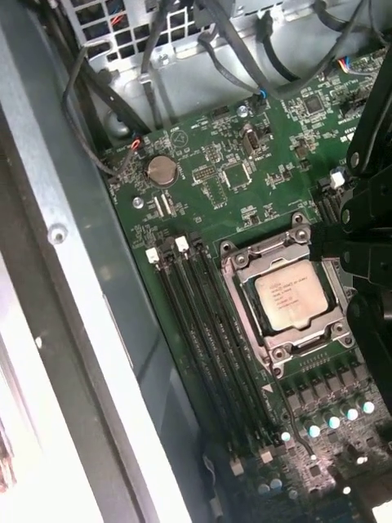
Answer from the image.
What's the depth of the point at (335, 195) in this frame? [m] 0.229 m or so.
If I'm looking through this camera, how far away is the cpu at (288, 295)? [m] About 0.224 m.
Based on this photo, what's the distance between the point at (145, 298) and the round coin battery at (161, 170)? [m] Roughly 0.089 m.
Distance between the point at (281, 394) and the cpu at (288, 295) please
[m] Looks like 0.071 m.
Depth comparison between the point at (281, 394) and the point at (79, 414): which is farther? Probably the point at (281, 394).
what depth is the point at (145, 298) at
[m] 0.219 m.
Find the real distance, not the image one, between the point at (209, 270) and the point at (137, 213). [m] roughly 0.065 m
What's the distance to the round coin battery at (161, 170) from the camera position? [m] It's about 0.227 m away.
